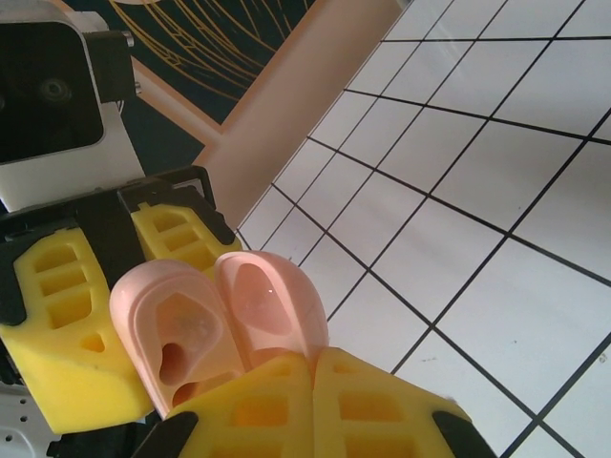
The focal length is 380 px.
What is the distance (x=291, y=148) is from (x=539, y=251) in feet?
1.506

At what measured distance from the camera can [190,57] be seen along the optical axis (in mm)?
586

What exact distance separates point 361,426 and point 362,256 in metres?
0.365

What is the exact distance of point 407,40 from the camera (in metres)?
0.570

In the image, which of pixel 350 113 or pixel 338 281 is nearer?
pixel 338 281

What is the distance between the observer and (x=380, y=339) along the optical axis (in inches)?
13.85

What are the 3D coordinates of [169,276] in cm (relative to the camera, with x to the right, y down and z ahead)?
(-2.8, 0.9, 7.8)

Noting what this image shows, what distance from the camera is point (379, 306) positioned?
1.217 ft

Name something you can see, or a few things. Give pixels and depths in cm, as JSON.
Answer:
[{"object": "lid", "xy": [273, 305], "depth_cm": 8.7}]

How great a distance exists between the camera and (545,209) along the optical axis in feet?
0.991

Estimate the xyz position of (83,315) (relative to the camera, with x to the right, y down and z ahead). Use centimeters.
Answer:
(-5.9, 2.2, 9.9)

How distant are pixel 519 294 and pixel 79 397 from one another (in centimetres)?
29.2

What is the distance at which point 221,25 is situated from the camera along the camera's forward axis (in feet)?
1.917

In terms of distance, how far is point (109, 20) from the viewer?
52.7 centimetres

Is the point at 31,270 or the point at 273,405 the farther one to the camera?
the point at 31,270

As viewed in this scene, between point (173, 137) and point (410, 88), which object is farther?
point (173, 137)

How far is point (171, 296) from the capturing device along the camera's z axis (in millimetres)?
79

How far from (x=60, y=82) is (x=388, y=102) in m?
0.473
